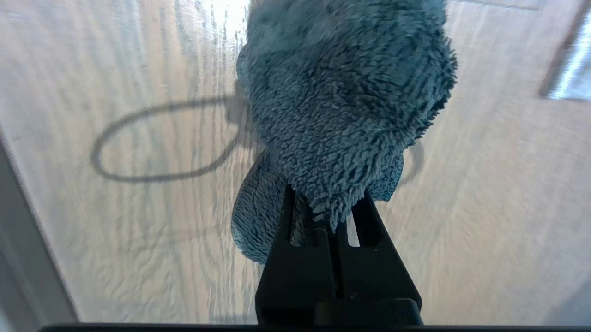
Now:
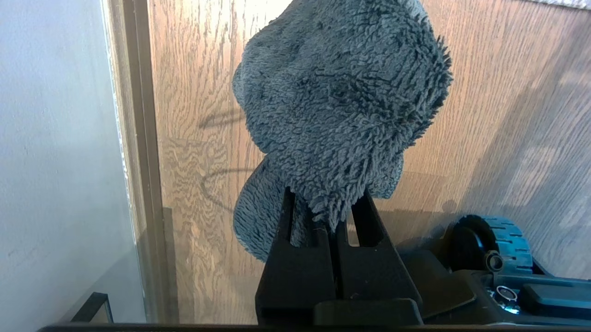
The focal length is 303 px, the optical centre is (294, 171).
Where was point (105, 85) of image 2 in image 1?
out of view
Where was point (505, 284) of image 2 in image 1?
out of view
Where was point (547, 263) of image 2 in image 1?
out of view
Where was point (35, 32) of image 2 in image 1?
out of view
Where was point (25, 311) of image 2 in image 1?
out of view
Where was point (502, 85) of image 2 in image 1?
out of view
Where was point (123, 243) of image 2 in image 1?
out of view
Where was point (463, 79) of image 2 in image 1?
[545, 218]
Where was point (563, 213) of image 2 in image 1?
out of view
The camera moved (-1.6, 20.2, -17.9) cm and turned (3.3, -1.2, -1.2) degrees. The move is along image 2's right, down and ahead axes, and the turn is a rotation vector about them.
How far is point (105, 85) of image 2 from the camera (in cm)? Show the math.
Match in image 1: out of view, so can't triangulate
Estimated depth: about 36.9 cm
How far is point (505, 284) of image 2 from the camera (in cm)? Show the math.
Match in image 1: out of view, so can't triangulate
Estimated depth: about 38.5 cm
